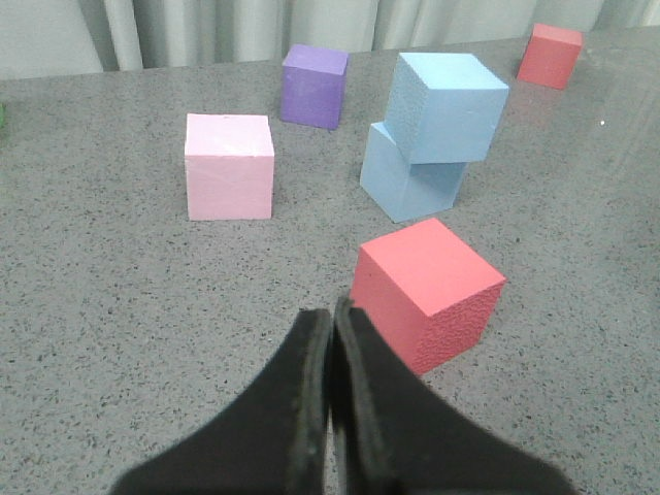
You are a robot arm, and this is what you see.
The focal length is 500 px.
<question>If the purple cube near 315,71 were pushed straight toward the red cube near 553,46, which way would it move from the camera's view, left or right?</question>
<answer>Right</answer>
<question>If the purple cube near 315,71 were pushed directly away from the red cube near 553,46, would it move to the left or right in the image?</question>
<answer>Left</answer>
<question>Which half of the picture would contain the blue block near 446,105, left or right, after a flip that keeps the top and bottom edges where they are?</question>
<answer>Left</answer>
